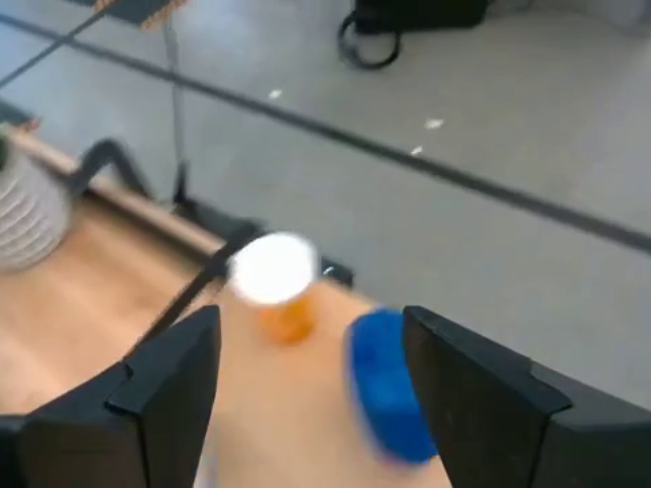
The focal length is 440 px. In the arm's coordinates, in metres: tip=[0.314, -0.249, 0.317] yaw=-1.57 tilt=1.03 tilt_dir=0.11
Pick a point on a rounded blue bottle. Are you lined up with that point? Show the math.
Rounded blue bottle: at (387, 380)
Going straight down, the gripper lands at: (348, 468)
Offset right in the image ≈ 0.021 m
Offset up in the image ≈ 0.017 m
Image right, in the arm's axes = (cos(yaw), sin(yaw)) = (cos(-1.57), sin(-1.57)) = (0.001, -1.000)
Image up, in the arm's axes = (-sin(yaw), cos(yaw)) = (1.000, 0.001)
Move = offset right × image right + offset up × image up = 0.021 × (0.001, -1.000) + 0.017 × (1.000, 0.001) = (0.017, -0.021) m
Target = tip + move = (0.314, -0.249) + (0.017, -0.021) = (0.331, -0.270) m
Distance to move = √(0.017² + (-0.021)²) = 0.027 m
Lined up (within 0.02 m)? 0.027 ≥ 0.02, so no
